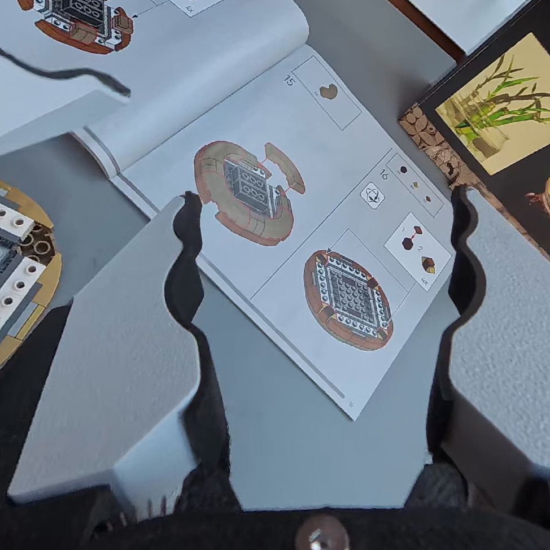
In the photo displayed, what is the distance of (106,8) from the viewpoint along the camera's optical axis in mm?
272

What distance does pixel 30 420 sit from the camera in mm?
75

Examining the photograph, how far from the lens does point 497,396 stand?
6.9 centimetres

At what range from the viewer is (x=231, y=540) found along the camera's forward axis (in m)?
0.055

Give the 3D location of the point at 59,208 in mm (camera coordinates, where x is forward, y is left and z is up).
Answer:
(247, 108, 37)

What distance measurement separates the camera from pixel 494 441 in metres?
0.064

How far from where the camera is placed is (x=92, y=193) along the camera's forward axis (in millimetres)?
253

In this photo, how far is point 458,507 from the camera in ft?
0.186

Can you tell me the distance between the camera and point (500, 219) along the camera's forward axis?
0.353 feet

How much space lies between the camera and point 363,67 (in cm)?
33.6
